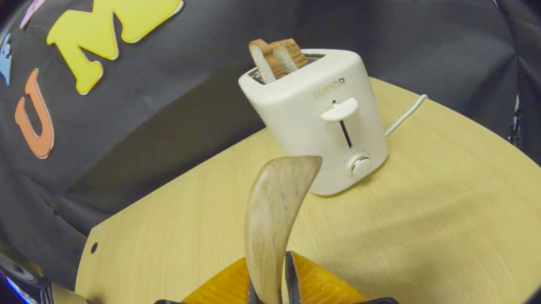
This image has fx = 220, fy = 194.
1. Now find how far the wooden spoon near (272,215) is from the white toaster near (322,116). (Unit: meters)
0.136
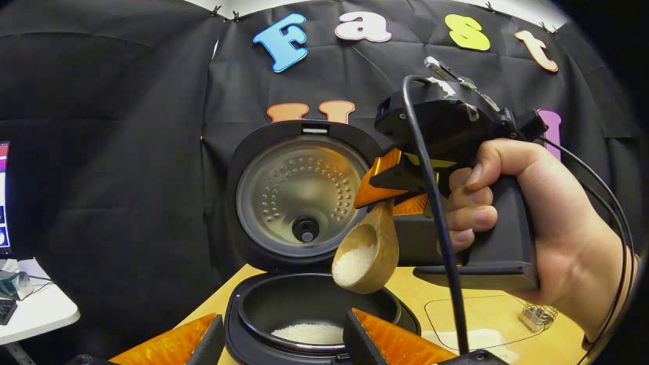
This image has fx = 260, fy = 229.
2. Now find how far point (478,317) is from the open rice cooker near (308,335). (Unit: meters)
0.381
